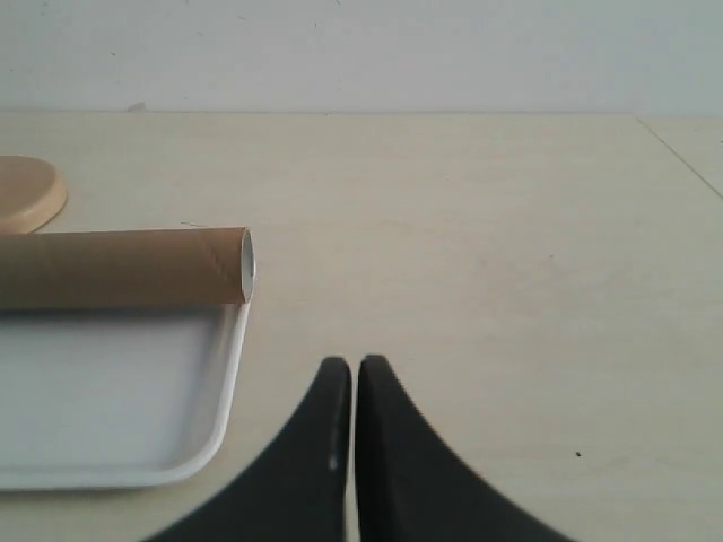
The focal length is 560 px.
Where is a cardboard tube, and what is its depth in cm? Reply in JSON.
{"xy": [159, 268], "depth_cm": 34.3}
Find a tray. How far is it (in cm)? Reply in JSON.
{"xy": [116, 398], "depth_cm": 32.7}
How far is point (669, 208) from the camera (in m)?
0.508
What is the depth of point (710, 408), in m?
0.329
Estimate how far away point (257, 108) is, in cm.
65.4
